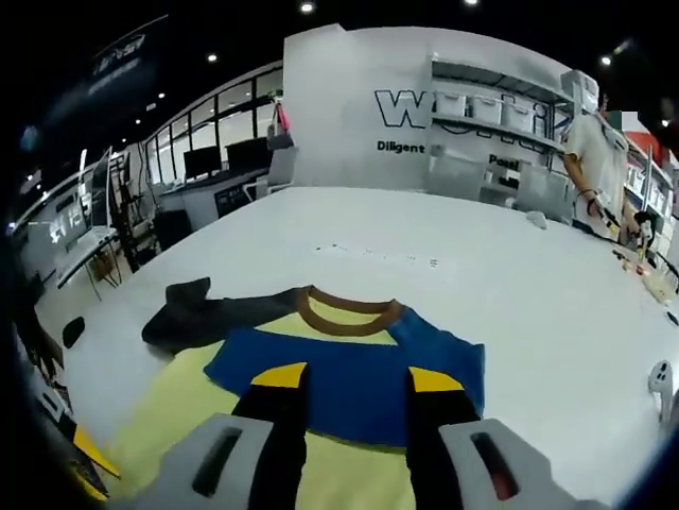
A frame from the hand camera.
Query: Quick one: depth of pixel <343, 135> in centimeters? Reply in plain English.
Result: Judging by eye, pixel <343, 135> is 230 cm from the camera.
Query: How far from the camera would you say pixel <390, 248> is in centimeters? Reply in plain English.
Result: The distance from the camera to pixel <390, 248> is 45 cm.
Query: Looking at this photo, what's the depth of pixel <405, 188> in centimeters? Reply in plain English.
Result: The depth of pixel <405, 188> is 244 cm.
Query: How far back from the lens is pixel <228, 411> in centimeters? Reply in plain English.
Result: Looking through the camera, pixel <228, 411> is about 16 cm away.
